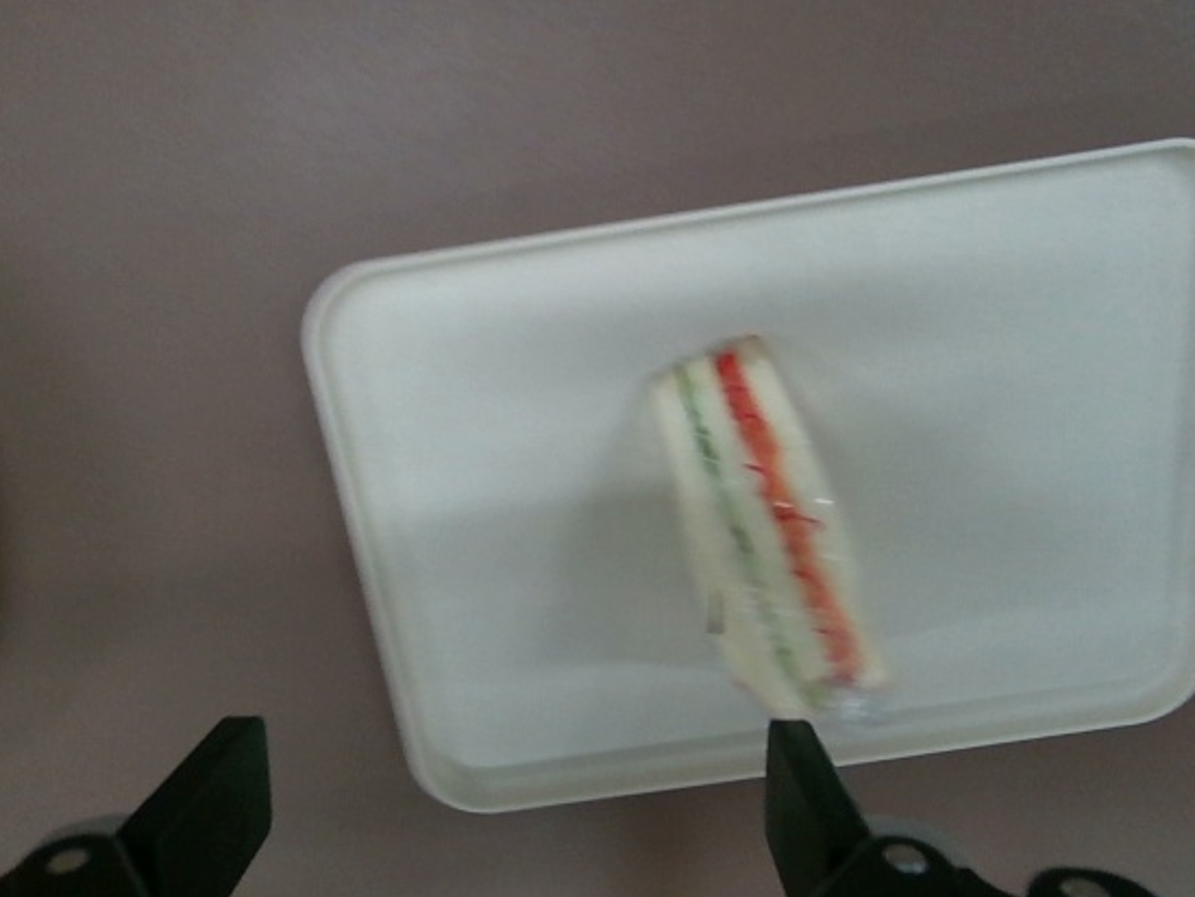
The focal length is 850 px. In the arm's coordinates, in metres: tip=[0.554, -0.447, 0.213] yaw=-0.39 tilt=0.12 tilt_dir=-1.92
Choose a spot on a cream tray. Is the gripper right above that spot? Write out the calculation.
Cream tray: pixel (519, 423)
Going straight down, the gripper lands at: (553, 443)
Offset right in the image ≈ -0.015 m
Offset up in the image ≈ 0.009 m
Image right, in the arm's axes = (cos(yaw), sin(yaw)) = (cos(-0.39), sin(-0.39)) = (0.925, -0.380)
Image up, in the arm's axes = (-sin(yaw), cos(yaw)) = (0.380, 0.925)
Move = offset right × image right + offset up × image up = -0.015 × (0.925, -0.380) + 0.009 × (0.380, 0.925) = (-0.010, 0.014) m
New position = tip + move = (0.554, -0.447) + (-0.010, 0.014) = (0.544, -0.433) m
Distance to move = √((-0.010)² + 0.014²) = 0.017 m
Lined up (within 0.02 m)? 0.017 < 0.02, so yes
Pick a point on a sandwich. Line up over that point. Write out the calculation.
Sandwich: pixel (767, 534)
Going straight down, the gripper lands at: (553, 443)
Offset right in the image ≈ 0.080 m
Offset up in the image ≈ -0.019 m
Image right, in the arm's axes = (cos(yaw), sin(yaw)) = (cos(-0.39), sin(-0.39)) = (0.925, -0.380)
Image up, in the arm's axes = (-sin(yaw), cos(yaw)) = (0.380, 0.925)
Move = offset right × image right + offset up × image up = 0.080 × (0.925, -0.380) + (-0.019) × (0.380, 0.925) = (0.067, -0.048) m
New position = tip + move = (0.554, -0.447) + (0.067, -0.048) = (0.621, -0.495) m
Distance to move = √(0.067² + (-0.048)²) = 0.082 m
Lined up before moving (within 0.02 m)? 0.082 ≥ 0.02, so no
